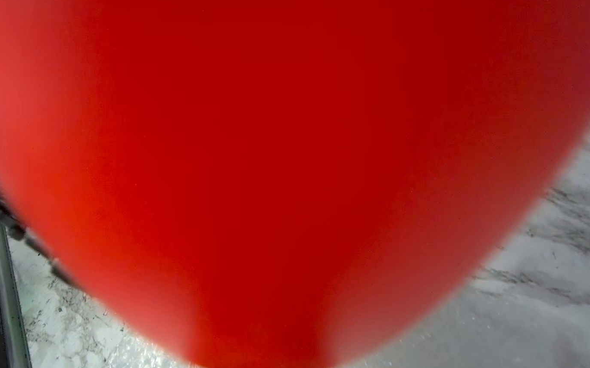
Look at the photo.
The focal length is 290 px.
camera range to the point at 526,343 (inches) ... 10
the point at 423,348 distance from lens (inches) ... 11
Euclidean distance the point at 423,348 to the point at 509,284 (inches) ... 4
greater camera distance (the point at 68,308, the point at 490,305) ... point at 68,308
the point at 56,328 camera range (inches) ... 13
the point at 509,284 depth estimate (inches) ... 12
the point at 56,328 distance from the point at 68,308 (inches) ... 1
